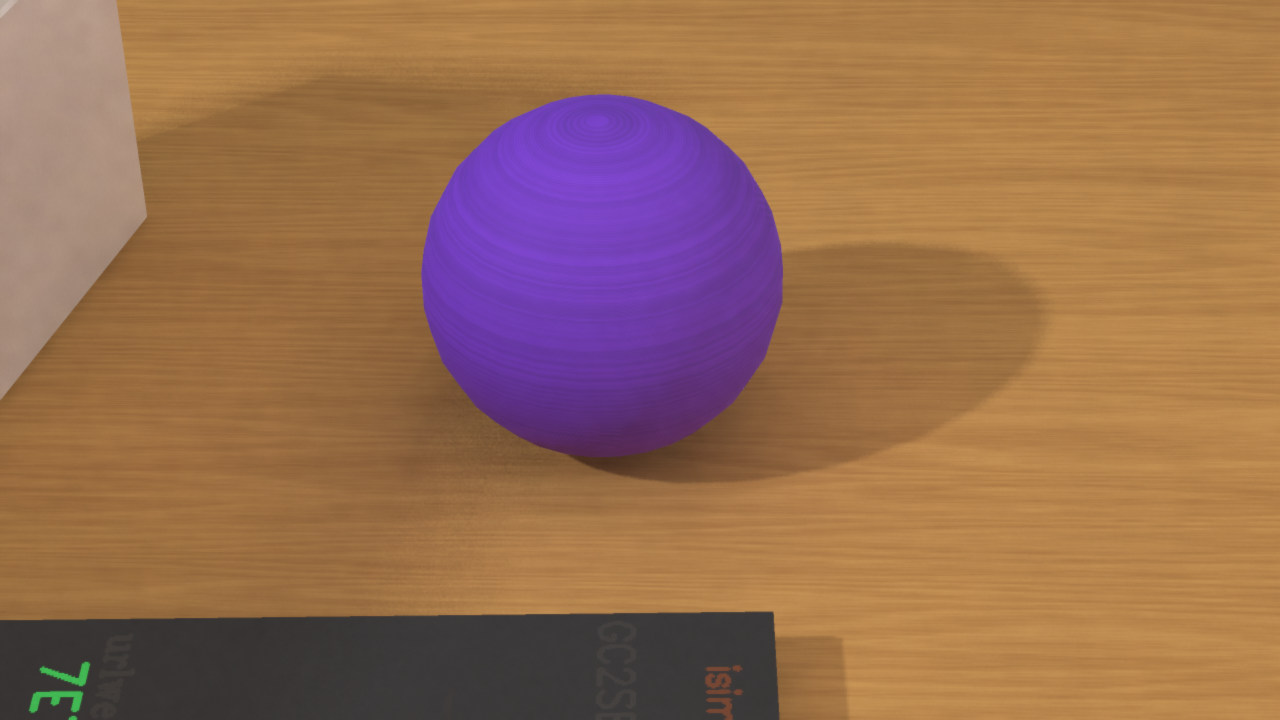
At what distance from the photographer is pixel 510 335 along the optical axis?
489 millimetres

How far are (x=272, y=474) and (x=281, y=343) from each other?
4.2cm

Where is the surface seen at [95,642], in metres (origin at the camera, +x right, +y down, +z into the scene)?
(-0.091, 0.047, 0.469)

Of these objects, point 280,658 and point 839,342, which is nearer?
point 280,658

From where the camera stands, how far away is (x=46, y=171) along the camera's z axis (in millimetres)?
547

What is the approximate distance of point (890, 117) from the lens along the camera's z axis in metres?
0.625

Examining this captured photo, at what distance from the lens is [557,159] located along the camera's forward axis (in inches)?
19.30

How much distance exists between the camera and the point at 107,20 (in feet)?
1.845

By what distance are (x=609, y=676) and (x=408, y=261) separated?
0.484ft

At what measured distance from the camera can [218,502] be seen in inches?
20.37

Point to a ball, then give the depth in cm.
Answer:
(602, 276), 48.3 cm

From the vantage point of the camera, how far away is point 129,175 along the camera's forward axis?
584mm

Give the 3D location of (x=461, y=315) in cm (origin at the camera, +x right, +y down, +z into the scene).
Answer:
(-3.2, -0.8, 49.5)

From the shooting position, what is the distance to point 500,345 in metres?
0.491

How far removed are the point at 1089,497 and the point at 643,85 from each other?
173mm

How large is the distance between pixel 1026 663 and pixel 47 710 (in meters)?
0.164

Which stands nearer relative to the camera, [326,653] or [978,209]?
[326,653]
